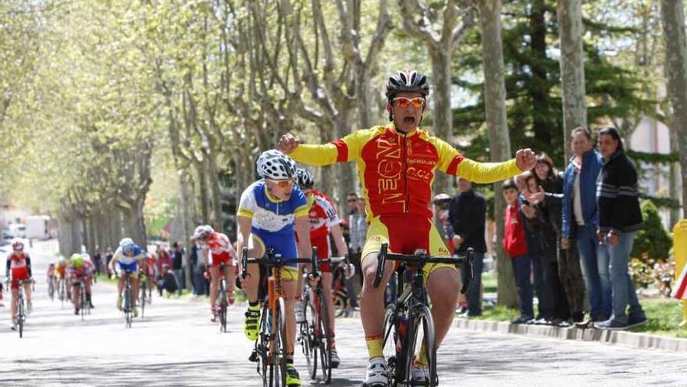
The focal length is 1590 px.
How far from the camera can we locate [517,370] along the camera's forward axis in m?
14.2

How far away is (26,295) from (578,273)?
14.3m

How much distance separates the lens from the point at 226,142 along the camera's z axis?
54.2 meters

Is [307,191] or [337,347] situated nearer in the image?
[307,191]

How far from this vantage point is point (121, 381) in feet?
47.7

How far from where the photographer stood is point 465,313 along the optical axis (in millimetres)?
24266

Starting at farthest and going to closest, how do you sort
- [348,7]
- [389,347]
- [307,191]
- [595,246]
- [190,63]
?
[190,63] → [348,7] → [595,246] → [307,191] → [389,347]

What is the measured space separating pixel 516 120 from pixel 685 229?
55.3 ft

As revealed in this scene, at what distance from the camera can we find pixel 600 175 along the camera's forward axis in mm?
17500

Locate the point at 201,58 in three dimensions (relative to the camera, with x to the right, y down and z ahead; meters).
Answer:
(-4.07, -3.88, 45.75)

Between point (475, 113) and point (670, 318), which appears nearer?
point (670, 318)

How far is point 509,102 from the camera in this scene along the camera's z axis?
1371 inches

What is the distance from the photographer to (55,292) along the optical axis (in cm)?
7050

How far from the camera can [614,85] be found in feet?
110

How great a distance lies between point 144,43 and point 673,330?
34.6 m

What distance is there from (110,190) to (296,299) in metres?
64.9

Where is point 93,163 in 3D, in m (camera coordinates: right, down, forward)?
(-11.85, -1.44, 75.38)

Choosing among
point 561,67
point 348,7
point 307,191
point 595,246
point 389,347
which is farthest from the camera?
point 348,7

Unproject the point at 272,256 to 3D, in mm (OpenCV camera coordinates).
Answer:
(-540, 484, 12172)

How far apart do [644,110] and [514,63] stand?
2983 millimetres

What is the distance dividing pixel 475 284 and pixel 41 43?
29.2 metres

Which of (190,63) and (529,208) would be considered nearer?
(529,208)

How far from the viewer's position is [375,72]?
49000 millimetres
